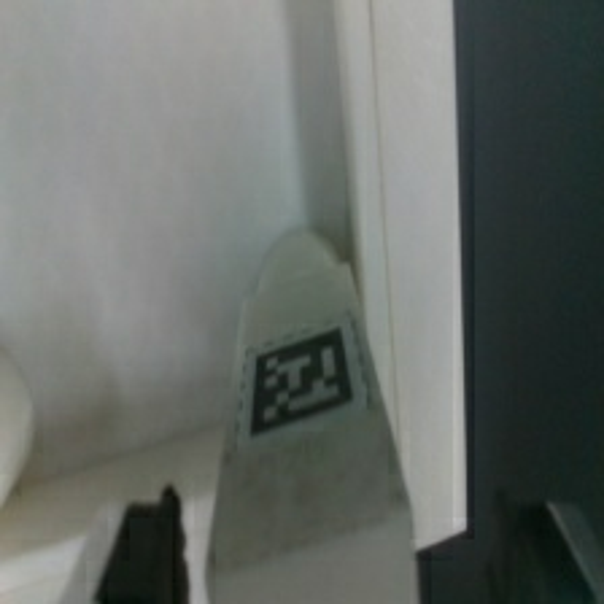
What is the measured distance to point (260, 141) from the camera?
0.450ft

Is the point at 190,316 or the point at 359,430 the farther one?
the point at 190,316

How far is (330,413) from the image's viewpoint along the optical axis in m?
0.080

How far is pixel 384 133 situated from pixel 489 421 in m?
0.088

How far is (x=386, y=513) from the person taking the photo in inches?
2.48

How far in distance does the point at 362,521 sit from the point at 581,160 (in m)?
0.128

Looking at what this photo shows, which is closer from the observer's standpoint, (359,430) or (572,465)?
(359,430)

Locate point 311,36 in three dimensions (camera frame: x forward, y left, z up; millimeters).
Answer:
(132, -2, 46)

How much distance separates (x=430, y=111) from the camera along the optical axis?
0.112 m

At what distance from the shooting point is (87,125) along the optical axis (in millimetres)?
134

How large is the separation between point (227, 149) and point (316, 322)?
0.053 meters

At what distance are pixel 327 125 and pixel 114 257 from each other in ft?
0.244

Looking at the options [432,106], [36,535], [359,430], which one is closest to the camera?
[359,430]

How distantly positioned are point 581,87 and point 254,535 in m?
0.139

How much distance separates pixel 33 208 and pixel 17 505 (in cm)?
5.8

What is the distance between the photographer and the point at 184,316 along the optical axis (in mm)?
146

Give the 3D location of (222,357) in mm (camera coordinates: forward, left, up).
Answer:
(149, 29, -12)

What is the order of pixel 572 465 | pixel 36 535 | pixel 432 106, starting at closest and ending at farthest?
pixel 432 106
pixel 36 535
pixel 572 465

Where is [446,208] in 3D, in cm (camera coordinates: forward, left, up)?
(11.8, -3.9, 1.4)

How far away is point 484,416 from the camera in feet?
0.538

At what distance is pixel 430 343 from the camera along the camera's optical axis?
125mm

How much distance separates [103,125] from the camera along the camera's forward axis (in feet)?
0.439
